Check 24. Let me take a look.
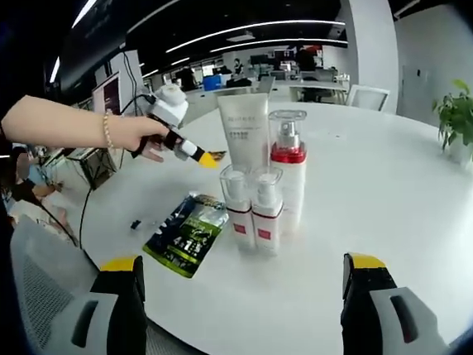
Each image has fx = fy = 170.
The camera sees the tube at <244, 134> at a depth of 194 mm.
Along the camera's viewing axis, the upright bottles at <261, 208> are 166 mm out.
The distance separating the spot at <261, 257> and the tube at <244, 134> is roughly 159 mm.
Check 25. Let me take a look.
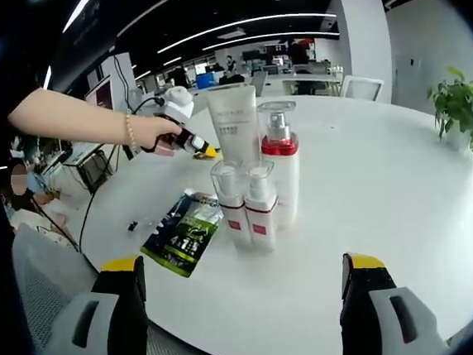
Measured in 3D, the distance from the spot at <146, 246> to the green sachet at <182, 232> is 73 mm.
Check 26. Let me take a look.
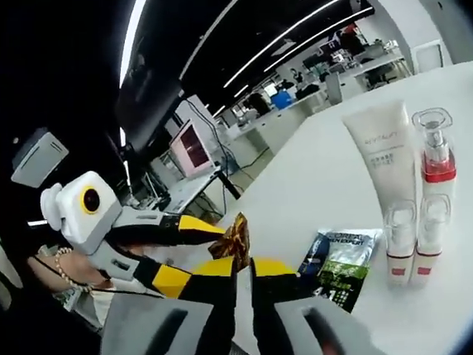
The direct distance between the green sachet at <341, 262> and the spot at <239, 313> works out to 185 mm.
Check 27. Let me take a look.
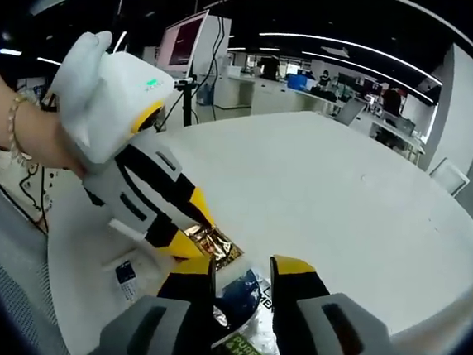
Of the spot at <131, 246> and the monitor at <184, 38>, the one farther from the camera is the monitor at <184, 38>.
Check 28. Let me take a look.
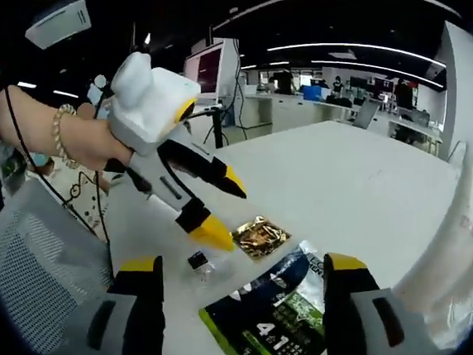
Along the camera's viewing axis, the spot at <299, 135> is 651 mm out.
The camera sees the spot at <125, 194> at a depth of 358 mm.
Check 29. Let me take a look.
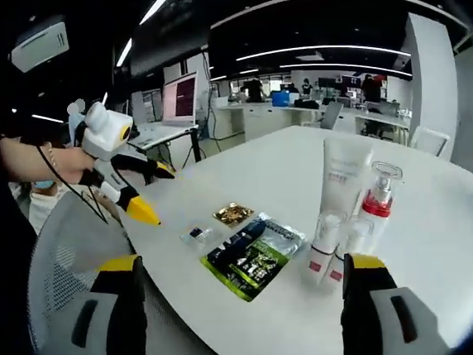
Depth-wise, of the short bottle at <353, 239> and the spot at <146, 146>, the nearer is the short bottle at <353, 239>.
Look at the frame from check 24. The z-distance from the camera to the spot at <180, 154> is 334 mm.
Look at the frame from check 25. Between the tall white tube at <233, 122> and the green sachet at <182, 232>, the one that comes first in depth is the tall white tube.
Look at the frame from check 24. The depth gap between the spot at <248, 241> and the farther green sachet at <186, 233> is 58 mm.
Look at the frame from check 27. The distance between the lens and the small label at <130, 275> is 132 mm.
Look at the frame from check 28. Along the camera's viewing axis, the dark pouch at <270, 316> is 128 mm out.
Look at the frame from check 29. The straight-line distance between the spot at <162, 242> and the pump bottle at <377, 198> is 358 mm.
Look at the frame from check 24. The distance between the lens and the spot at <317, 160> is 391 mm.
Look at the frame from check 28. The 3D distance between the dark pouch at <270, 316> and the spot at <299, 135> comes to 642 mm.
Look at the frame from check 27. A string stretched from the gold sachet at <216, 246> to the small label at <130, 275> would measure 102 mm.
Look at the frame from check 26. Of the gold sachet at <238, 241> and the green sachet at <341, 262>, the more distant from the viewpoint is the green sachet.
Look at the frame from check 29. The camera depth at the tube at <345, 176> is 170 mm.
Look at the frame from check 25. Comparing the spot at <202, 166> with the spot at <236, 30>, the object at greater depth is the spot at <236, 30>.
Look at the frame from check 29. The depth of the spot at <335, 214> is 154 mm.
